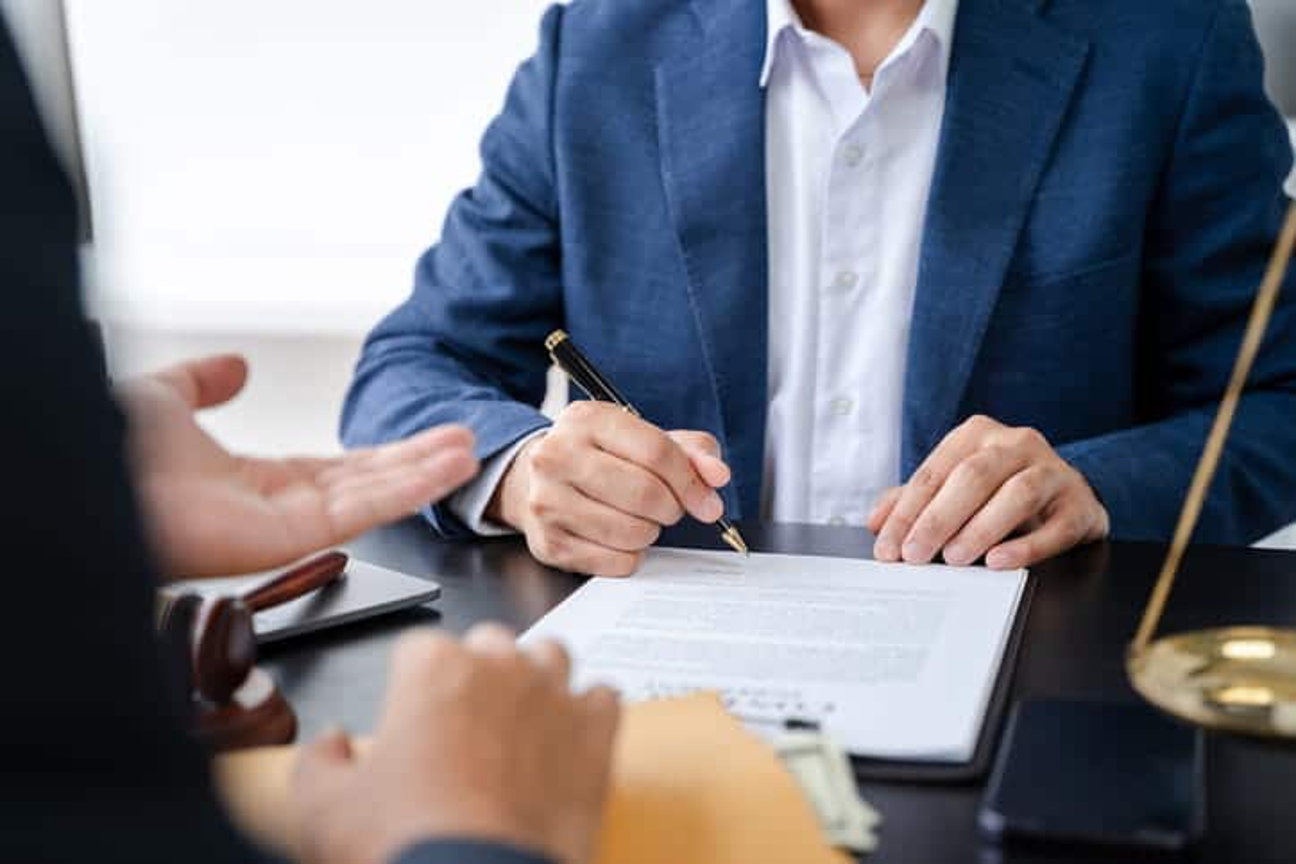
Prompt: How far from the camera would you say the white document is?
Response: 106 cm

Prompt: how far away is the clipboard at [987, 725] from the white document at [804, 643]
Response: 11 cm

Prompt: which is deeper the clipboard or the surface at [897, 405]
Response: The surface at [897, 405]

